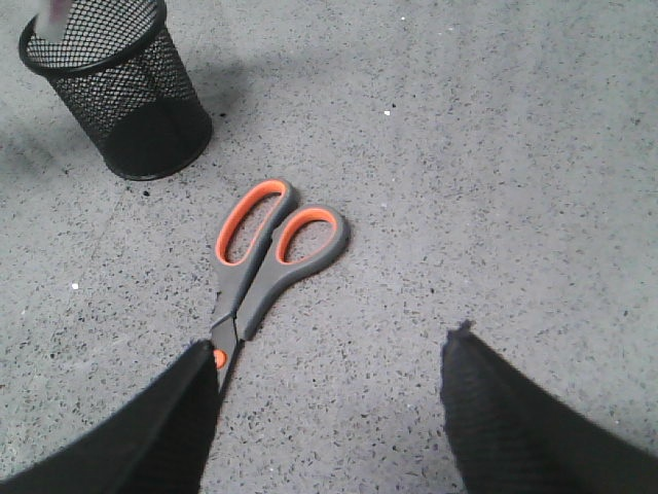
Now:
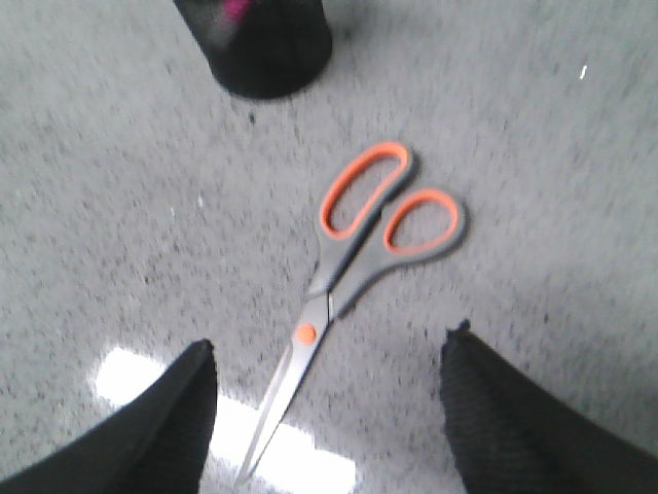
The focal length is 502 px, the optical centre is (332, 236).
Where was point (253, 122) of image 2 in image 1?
[148, 197]
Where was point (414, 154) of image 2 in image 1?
[294, 188]
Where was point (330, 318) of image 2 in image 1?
[239, 340]
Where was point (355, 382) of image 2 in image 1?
[272, 394]
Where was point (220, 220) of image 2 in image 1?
[123, 283]
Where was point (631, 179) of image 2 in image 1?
[472, 168]
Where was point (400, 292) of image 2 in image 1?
[301, 302]
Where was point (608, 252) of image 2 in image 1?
[468, 225]
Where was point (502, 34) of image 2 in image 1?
[347, 92]
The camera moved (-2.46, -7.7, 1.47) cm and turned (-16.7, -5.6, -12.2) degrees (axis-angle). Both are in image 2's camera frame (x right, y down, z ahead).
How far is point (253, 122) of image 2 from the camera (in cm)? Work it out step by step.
In image 1: (148, 197)
Lens distortion: small
With the camera's turn undone = (148, 197) rotated by (16.7, 5.6, 12.2) degrees = (219, 11)
Shift in y = 11 - 122 = -111 px
Pixels from centre = 11 - 236 = -225 px
Depth = (focal length * move down - pixels from centre * move ahead) / shift = (502 * (-7.7) - (-225) * 1.47) / (-111) = (-3865.4 - (-330.75)) / (-111) = -3534.65 / (-111) = 31.8 cm
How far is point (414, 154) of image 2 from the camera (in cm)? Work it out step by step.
In image 1: (294, 188)
Lens distortion: small
With the camera's turn undone = (294, 188) rotated by (16.7, 5.6, 12.2) degrees = (370, 30)
Shift in y = 30 - 154 = -124 px
Pixels from centre = 30 - 236 = -206 px
Depth = (focal length * move down - pixels from centre * move ahead) / shift = (502 * (-7.7) - (-206) * 1.47) / (-124) = (-3865.4 - (-302.82)) / (-124) = -3562.58 / (-124) = 28.7 cm
